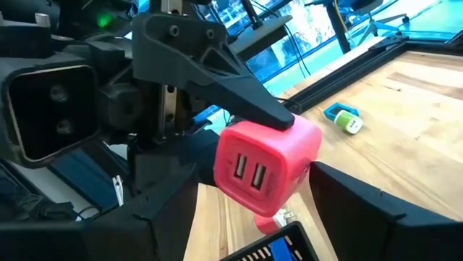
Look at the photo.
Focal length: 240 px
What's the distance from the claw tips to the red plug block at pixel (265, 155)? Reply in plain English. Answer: Straight-line range from the fingertips to the red plug block at pixel (265, 155): 26 millimeters.
